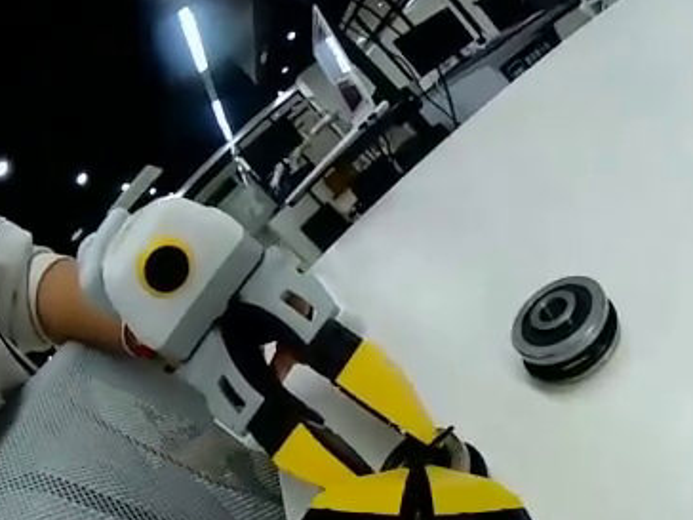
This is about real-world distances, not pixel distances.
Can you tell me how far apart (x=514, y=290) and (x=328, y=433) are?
0.398 feet

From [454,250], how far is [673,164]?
0.17m

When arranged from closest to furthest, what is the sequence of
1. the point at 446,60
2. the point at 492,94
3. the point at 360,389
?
the point at 360,389 → the point at 492,94 → the point at 446,60

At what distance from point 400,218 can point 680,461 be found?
41.5 cm

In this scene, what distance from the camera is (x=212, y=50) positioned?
337.2cm

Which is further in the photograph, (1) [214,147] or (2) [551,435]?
(1) [214,147]

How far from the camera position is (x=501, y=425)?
0.14 m

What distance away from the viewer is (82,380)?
25.6 centimetres

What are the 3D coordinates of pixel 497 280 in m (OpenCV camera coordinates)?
(0.087, 0.012, 0.220)

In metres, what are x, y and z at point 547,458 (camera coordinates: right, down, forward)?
(0.066, 0.067, 0.111)

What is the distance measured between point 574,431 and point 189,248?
0.18m

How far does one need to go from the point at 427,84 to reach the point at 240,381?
273.7cm

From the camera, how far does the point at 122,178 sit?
433.2 cm

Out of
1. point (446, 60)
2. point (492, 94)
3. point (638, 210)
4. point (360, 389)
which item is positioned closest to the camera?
point (360, 389)

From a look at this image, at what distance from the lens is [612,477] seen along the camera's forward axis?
8.7 centimetres

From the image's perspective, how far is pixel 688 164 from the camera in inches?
6.03

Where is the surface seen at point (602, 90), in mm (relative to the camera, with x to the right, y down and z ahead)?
(251, -178, 322)

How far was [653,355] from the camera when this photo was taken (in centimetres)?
10.5

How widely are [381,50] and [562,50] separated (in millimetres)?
4670

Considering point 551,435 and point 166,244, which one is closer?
point 551,435

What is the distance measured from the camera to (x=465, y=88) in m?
2.02

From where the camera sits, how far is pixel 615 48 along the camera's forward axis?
0.40 metres

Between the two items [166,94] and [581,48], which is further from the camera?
[166,94]
